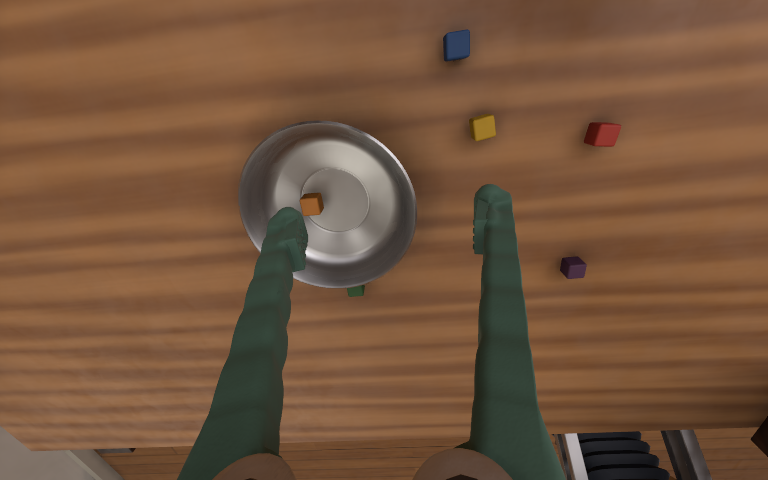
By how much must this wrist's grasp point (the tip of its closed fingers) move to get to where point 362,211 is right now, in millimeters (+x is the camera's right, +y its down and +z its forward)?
(-24, -14, 128)

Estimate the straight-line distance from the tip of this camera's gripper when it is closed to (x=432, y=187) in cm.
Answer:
13.5

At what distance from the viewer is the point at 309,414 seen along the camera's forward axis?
0.477 m

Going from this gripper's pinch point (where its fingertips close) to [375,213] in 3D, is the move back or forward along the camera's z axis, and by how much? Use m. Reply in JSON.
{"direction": "forward", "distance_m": 0.125}

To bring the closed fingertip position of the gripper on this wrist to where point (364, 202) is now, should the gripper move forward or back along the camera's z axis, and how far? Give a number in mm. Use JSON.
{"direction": "forward", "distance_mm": 124}

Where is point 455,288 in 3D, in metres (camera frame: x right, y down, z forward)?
(0.085, 0.058, 0.350)

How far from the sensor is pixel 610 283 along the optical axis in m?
0.337

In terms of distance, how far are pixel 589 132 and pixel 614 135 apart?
1.8 centimetres

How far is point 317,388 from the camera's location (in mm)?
446

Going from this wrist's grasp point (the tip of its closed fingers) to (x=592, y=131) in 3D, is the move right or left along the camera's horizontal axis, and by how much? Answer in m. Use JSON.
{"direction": "right", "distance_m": 0.178}

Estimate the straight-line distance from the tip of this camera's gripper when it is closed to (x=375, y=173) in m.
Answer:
0.114

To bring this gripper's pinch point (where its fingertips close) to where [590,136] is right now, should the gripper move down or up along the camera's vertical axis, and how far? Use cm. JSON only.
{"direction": "up", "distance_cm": 7.6}

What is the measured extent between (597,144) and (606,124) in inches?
0.64

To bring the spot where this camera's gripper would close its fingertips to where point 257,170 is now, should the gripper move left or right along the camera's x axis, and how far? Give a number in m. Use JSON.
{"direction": "left", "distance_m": 0.113}

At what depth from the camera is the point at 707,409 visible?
431mm

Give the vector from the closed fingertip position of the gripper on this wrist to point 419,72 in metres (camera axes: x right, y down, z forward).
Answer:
(0.028, -0.126, 0.075)

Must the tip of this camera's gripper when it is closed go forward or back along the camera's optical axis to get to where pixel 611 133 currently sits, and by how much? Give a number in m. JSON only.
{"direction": "forward", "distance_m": 0.074}

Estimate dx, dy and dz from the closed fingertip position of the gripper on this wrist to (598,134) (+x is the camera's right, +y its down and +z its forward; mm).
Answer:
(179, -74, 76)

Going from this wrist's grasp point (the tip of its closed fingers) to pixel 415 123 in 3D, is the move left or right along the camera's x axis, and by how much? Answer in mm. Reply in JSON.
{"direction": "right", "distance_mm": 26}

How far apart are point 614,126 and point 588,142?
2.0 centimetres
